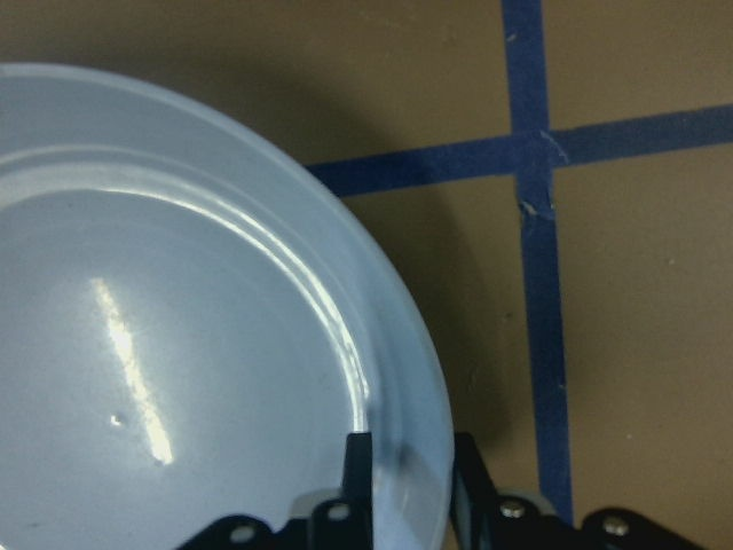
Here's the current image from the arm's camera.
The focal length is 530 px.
[INFO] how much farther pixel <190, 320> is than pixel <379, 279> (millimeters): 22
[INFO] est. distance pixel <112, 504> to pixel <7, 69> (millimeters): 131
[INFO] pixel <285, 146> vs pixel <112, 504> farther: pixel <112, 504>
